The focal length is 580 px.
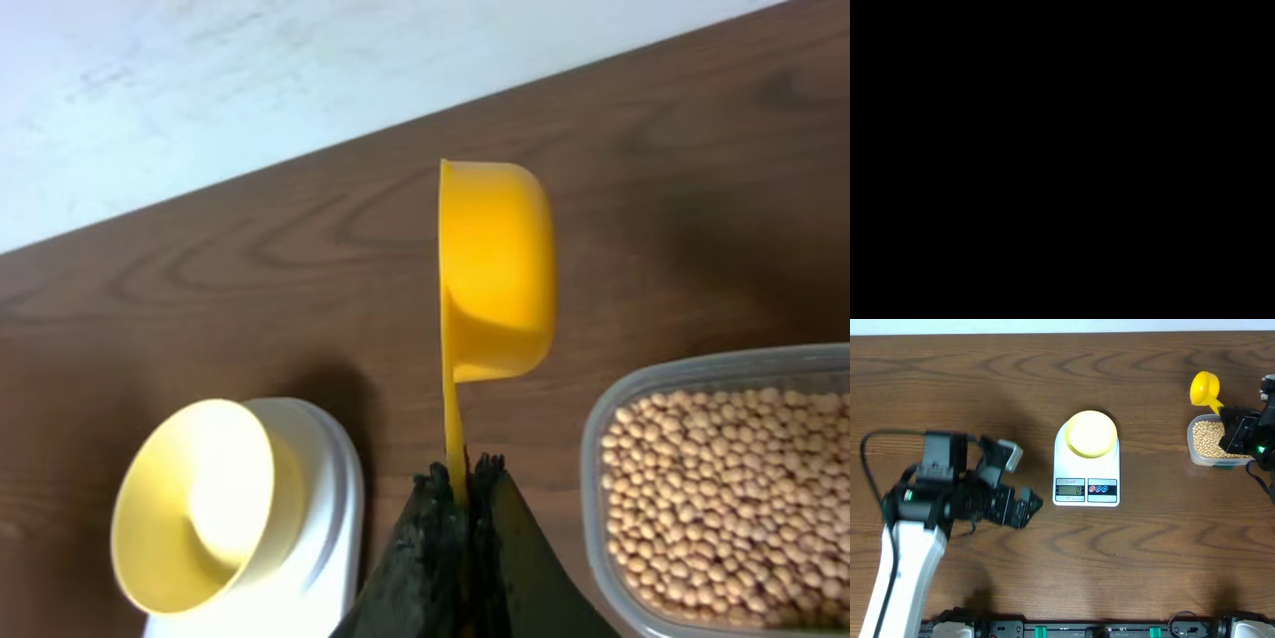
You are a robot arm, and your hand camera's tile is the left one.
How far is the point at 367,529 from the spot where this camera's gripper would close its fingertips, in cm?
29.3

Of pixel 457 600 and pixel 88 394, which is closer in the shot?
pixel 457 600

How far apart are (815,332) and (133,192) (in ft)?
2.107

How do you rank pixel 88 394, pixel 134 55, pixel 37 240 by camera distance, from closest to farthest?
pixel 134 55, pixel 88 394, pixel 37 240

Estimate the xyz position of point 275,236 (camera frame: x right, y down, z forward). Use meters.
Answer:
(-0.137, -0.076, 0.534)

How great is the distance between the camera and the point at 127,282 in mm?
611

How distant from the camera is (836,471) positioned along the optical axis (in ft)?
0.760

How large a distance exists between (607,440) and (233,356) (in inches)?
13.32

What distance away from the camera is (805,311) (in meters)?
0.308

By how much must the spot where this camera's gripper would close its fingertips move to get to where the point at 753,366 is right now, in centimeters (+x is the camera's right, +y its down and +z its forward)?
(13.8, -1.4, 14.7)

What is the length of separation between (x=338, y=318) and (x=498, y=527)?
389mm

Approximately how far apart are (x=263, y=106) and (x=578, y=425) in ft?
1.270

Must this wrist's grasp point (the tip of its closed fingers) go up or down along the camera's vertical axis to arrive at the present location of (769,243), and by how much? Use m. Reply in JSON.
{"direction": "up", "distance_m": 0.079}

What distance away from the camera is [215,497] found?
1.225 ft

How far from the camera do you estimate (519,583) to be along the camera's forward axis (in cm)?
6.4

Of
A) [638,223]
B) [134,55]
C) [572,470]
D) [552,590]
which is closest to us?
[552,590]

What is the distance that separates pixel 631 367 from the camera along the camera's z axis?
33.6cm

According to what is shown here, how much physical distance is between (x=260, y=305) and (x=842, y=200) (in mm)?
428

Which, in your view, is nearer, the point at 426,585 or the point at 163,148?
the point at 426,585

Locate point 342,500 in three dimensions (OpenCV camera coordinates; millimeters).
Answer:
(-50, 111, 353)

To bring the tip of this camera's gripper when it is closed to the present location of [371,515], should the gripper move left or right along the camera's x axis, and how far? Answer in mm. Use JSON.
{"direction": "left", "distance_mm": 38}

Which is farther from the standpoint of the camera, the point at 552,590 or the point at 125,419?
the point at 125,419

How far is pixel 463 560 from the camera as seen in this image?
0.072 m

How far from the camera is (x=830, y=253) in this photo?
31.4 cm

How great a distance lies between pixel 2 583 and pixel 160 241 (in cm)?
33.6

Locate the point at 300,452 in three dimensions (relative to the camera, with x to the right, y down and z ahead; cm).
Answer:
(-7.8, 8.4, 36.3)

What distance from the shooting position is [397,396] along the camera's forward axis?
0.400 m
